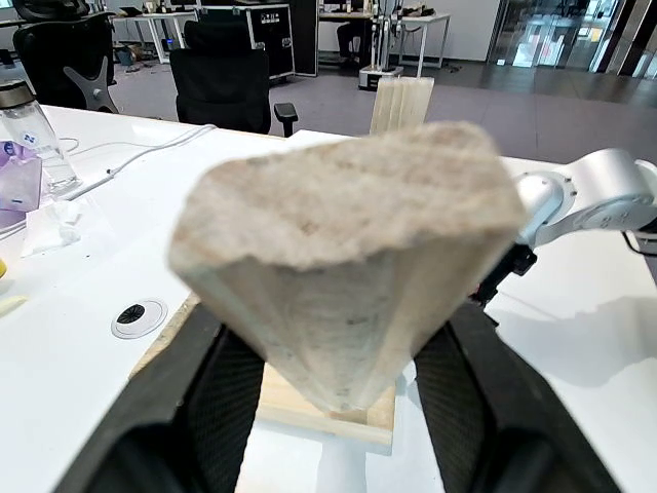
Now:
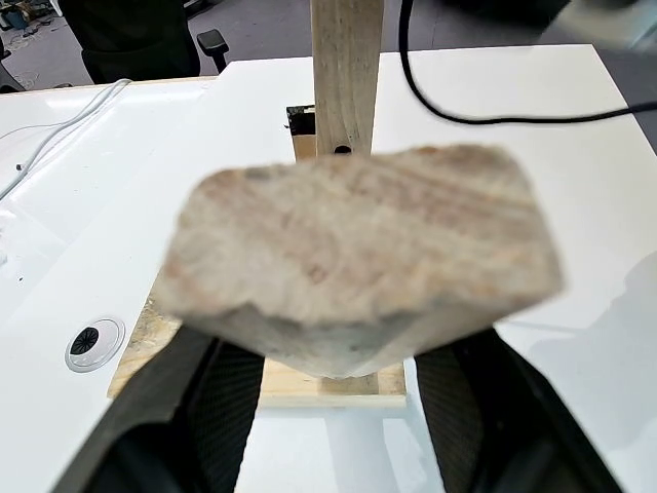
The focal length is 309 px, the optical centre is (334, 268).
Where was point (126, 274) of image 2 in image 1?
hidden
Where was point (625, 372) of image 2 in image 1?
hidden
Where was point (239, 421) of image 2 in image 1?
on the gripper
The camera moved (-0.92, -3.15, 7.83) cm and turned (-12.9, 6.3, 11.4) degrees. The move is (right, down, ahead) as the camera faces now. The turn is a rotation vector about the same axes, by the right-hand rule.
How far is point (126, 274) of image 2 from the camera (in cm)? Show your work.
Same point in image 1: hidden, so can't triangulate
Depth ≈ 30.3 cm
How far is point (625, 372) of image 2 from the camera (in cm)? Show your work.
Same point in image 1: hidden, so can't triangulate
Depth ≈ 22.3 cm
